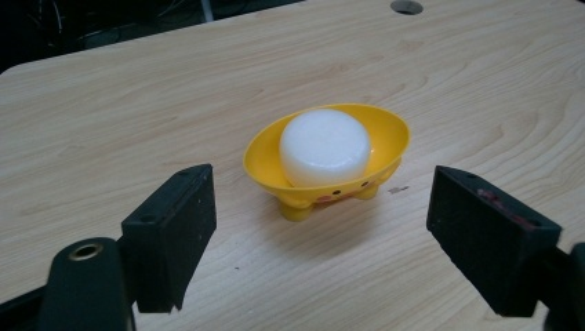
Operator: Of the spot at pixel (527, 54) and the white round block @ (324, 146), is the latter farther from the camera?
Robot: No.
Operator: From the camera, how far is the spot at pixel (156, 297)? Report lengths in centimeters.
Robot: 6.7 centimeters.
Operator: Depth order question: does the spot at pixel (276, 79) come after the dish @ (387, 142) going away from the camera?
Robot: Yes.
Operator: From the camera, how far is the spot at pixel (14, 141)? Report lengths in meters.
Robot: 0.295 meters.
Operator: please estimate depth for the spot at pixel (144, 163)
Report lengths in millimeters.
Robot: 279 millimeters.
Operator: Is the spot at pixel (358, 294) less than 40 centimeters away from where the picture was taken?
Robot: Yes.
